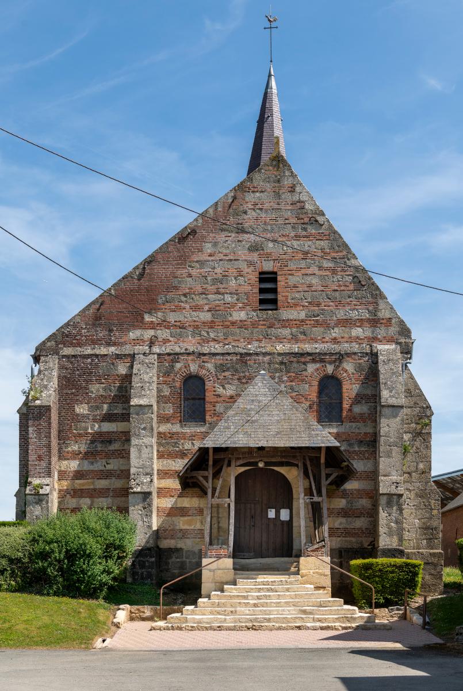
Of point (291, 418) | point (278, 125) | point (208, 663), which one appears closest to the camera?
point (208, 663)

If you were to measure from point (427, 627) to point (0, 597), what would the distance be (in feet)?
27.8

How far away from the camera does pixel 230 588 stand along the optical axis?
19156 millimetres

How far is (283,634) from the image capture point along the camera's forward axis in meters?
17.1

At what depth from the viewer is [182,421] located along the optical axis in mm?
22797

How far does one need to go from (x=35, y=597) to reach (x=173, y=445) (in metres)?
5.27

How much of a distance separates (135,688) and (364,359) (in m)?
12.4

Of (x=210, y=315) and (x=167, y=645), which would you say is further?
(x=210, y=315)

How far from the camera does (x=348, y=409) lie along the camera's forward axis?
22.7 metres

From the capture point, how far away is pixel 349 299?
76.5 feet

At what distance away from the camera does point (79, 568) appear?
19.4m

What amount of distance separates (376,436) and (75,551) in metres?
7.73

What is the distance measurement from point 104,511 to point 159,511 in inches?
70.4

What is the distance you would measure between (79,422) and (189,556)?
4.25m

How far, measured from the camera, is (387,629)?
58.3 feet

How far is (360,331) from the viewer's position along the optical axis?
76.0 feet

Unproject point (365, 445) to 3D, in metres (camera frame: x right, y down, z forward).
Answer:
(3.25, 2.42, 22.53)

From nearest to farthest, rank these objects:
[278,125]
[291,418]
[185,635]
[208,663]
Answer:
[208,663] → [185,635] → [291,418] → [278,125]

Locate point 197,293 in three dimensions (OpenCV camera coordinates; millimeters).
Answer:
(-859, -1318, 23531)

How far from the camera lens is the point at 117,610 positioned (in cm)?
1909

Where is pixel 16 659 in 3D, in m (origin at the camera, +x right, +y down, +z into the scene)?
(-3.41, 4.97, 14.75)

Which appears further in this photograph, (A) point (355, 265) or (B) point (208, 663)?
(A) point (355, 265)
